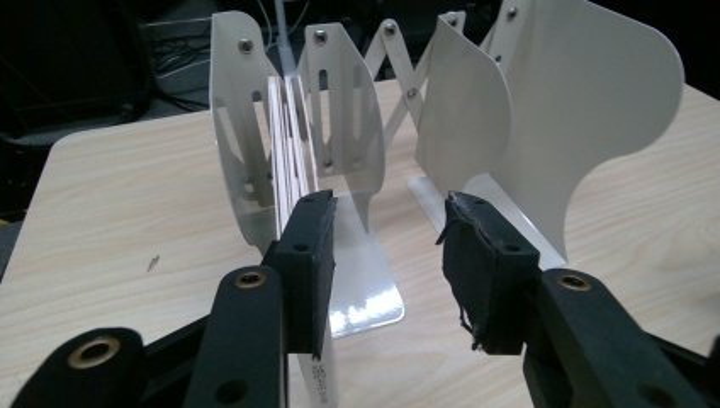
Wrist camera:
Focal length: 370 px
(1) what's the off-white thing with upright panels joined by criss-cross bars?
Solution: An expandable bookend or file rack
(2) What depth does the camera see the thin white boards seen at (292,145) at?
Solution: 0.20 m
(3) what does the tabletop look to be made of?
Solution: It looks like light wood or a wood-grain laminate.
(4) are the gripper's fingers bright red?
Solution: No, they're black.
